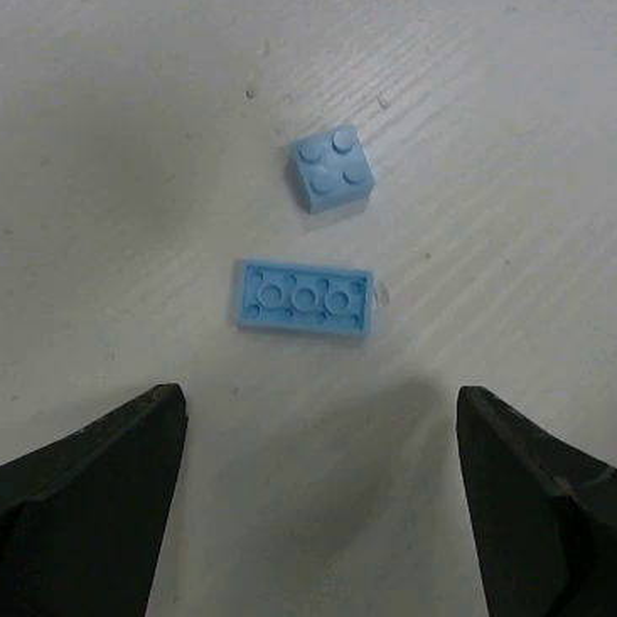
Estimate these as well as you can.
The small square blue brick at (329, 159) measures 1.6 cm across.
